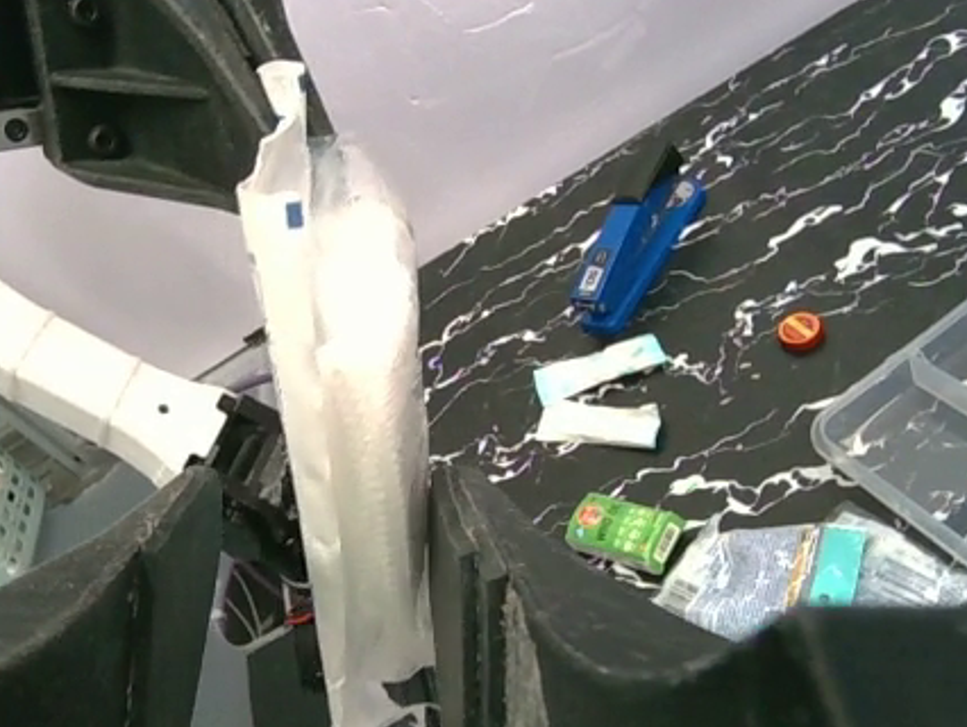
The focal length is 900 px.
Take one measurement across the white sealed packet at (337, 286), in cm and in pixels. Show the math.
True span: about 11.6 cm
Edge pixels: (297, 63), (407, 678)
Span in pixels = sqrt((407 - 297)^2 + (678 - 63)^2) = 625 px
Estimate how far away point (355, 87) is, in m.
0.744
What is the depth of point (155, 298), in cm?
84.8
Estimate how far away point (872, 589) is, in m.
0.419
